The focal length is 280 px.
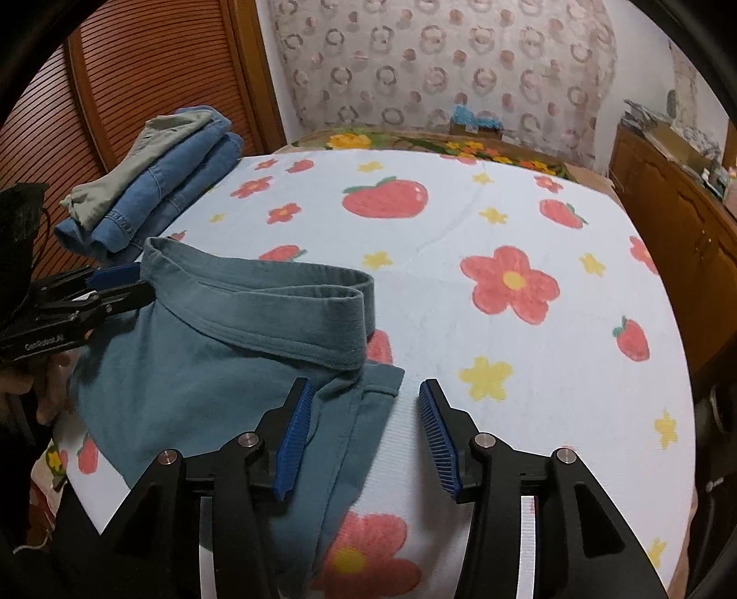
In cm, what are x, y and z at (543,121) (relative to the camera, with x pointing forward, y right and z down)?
(133.2, 115.6, -127.7)

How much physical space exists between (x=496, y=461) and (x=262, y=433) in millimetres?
71

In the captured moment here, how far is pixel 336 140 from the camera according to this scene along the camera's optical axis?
114.6cm

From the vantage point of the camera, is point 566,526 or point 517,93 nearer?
point 566,526

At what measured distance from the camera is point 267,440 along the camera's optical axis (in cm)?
8.3

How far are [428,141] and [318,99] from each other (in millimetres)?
1114

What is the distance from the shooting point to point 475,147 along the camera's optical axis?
1.110 m

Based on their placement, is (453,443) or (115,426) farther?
(115,426)

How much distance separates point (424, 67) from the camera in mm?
1345

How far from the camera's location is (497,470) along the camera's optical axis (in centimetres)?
6.8

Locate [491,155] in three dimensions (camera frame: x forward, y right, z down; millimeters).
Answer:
(1043, 541, -698)

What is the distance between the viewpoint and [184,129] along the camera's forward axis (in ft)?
1.021

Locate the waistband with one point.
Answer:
[277, 300]

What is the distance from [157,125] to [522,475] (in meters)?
0.594

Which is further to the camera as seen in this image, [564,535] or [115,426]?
[115,426]

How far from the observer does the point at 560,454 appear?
6.8cm

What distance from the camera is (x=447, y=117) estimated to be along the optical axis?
1.575m

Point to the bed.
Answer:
(461,231)
